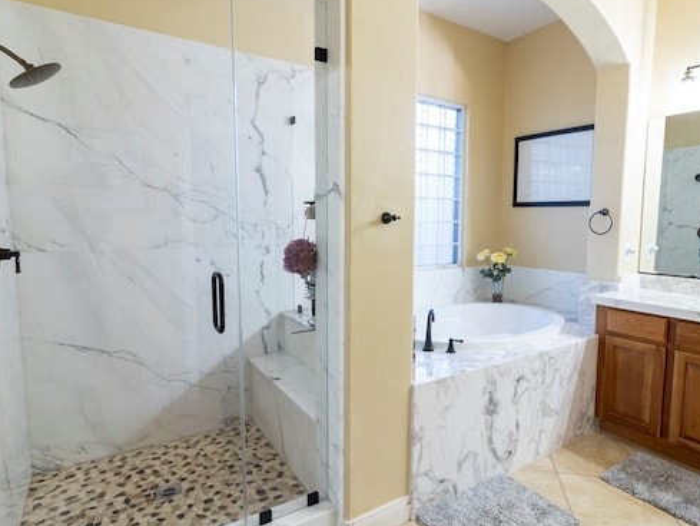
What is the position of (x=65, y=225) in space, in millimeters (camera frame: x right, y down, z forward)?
(-1444, -186, 2311)

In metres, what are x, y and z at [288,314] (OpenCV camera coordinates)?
(-0.35, 0.30, 2.53)

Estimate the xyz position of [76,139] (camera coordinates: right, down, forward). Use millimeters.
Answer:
(-1375, -619, 2302)

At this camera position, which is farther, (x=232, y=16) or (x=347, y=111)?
(x=232, y=16)

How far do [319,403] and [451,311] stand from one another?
1.77 metres

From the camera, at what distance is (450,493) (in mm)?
1982

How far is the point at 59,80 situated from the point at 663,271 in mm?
3602

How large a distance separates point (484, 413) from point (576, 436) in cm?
90

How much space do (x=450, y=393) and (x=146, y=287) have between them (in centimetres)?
176

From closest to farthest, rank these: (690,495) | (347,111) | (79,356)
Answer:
(347,111)
(690,495)
(79,356)

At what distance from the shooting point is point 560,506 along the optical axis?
193cm

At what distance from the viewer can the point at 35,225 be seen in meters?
2.24

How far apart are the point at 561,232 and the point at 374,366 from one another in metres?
2.24

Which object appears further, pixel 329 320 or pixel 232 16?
pixel 232 16

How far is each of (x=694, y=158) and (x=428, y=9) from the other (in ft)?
6.74

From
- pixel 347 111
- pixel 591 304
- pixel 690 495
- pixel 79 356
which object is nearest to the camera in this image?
pixel 347 111

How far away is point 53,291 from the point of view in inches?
90.7

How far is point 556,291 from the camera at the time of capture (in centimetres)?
326

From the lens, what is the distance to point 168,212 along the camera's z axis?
8.36 ft

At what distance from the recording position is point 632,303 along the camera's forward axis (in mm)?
2360

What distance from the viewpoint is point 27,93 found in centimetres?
218

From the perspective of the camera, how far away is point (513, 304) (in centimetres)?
337

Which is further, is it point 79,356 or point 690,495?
point 79,356
